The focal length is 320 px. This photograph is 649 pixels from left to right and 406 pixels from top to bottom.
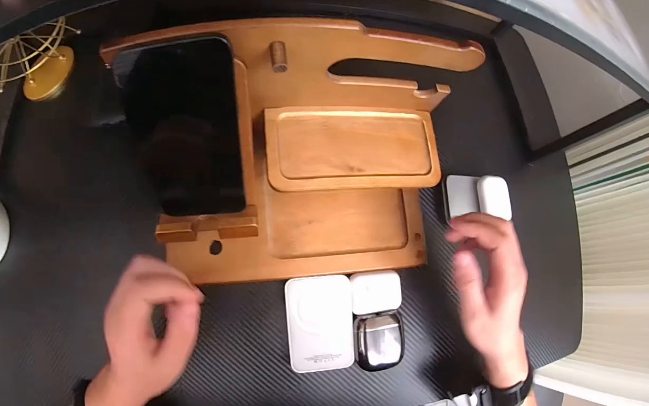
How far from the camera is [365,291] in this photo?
31.4 cm

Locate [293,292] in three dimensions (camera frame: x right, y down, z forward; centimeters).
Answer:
(-3.0, 8.6, 30.4)

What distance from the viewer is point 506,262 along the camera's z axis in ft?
0.754

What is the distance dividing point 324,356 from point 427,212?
0.201 m

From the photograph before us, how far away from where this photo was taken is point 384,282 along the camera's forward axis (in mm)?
321

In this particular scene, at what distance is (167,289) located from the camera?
0.189 m

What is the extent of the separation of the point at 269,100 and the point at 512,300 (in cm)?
27.2

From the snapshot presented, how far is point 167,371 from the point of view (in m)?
0.192

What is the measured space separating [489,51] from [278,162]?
407mm

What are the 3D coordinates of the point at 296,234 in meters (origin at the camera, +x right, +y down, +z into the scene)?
(-0.028, 0.032, 0.320)

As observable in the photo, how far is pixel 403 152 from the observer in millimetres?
297

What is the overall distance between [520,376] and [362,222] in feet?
0.783

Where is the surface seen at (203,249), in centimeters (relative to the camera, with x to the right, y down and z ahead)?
(-11.9, 4.4, 30.1)

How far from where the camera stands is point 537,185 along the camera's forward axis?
0.411 meters

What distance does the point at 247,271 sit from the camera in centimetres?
30.4

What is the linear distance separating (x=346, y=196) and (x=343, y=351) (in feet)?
0.517

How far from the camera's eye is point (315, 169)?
279 mm
